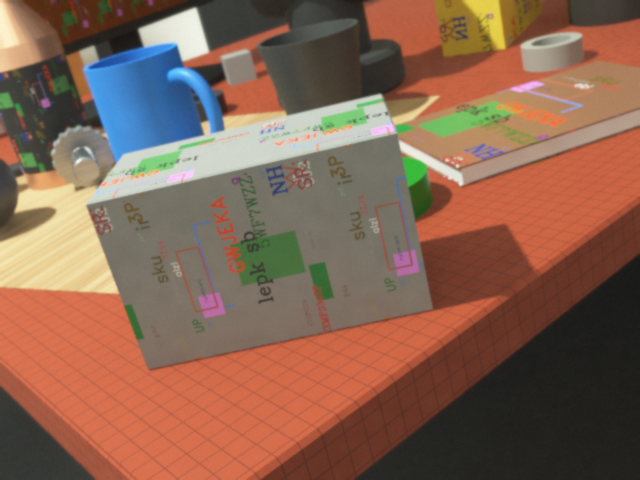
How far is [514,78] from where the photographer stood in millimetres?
638

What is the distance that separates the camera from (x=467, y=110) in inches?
21.31

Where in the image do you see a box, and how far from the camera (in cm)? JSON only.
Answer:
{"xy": [263, 233], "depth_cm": 31.2}

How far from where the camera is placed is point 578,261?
13.91 inches

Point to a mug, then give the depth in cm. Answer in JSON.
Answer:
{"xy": [150, 99], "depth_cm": 52.7}

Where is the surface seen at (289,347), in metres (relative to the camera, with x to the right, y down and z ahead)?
(-0.013, 0.045, 0.326)

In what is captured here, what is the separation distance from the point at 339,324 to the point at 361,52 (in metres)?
0.420

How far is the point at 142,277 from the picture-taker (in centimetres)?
31.9

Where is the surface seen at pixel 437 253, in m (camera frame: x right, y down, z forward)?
(0.056, 0.006, 0.375)

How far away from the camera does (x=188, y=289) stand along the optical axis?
12.63 inches

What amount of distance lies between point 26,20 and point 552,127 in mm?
419

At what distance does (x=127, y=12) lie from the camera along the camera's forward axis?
92.0 centimetres

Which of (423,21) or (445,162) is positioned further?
(423,21)

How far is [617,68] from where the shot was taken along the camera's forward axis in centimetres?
55.0

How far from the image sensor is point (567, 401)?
1.505 metres

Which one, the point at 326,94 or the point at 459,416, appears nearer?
the point at 326,94

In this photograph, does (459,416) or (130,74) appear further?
(459,416)

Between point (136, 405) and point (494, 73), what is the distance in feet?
1.539

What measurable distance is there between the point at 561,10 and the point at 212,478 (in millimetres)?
743
